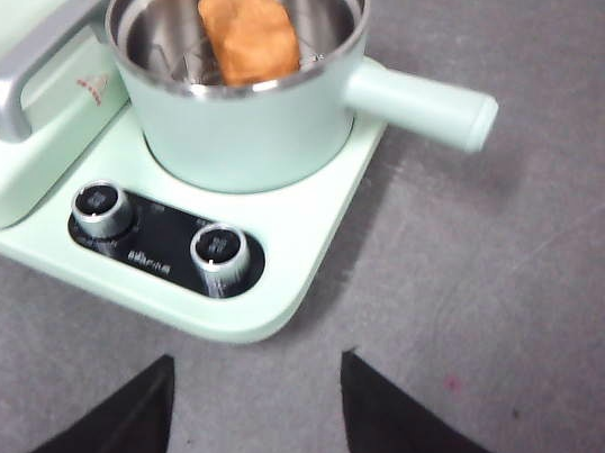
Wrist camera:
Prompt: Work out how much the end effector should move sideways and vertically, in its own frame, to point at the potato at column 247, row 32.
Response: The alignment correction needed for the potato at column 247, row 32 in the tool frame is 0.4 cm left and 8.3 cm up.

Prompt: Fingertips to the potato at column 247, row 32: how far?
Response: The fingertips are 23.3 cm from the potato at column 247, row 32.

